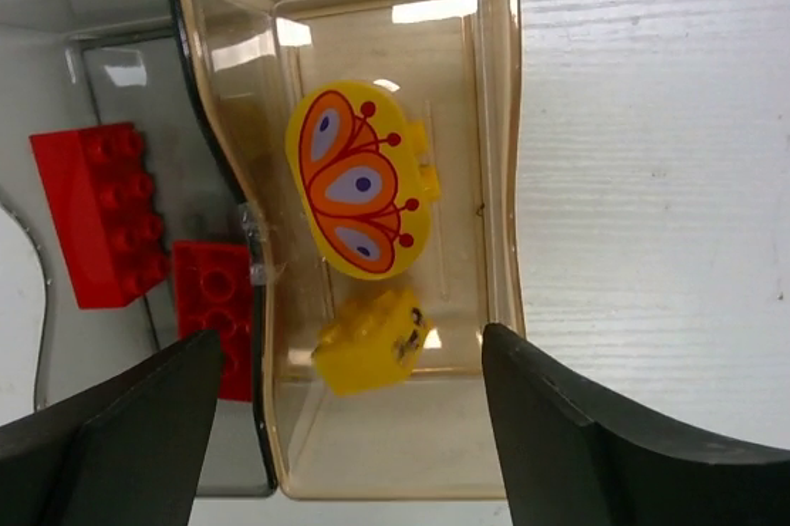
how far the yellow butterfly disc at x=357, y=176 from gripper fingers
Give it in cm. Round it. Don't use digits.

Five centimetres

Is the amber box at x=382, y=454 inside 5 centimetres of the manipulator's finger tips? True or false?

False

tool tip to the small yellow brick at x=371, y=341, distance please
Give it in cm. Round it. Don't use digits.

Three centimetres

